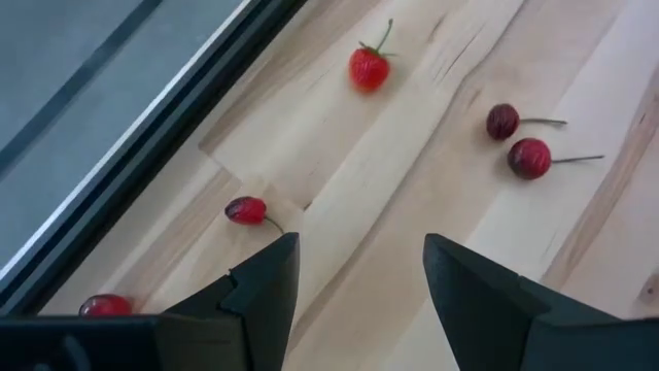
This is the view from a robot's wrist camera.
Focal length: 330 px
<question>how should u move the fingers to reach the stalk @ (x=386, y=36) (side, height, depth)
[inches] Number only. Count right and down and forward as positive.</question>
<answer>(+1, -3, +6)</answer>
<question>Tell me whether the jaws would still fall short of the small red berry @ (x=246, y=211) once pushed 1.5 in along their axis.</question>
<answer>yes</answer>
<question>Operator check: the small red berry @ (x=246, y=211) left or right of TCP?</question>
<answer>left</answer>
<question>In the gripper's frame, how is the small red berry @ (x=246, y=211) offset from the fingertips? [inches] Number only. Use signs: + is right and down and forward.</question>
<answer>(-2, +1, +3)</answer>
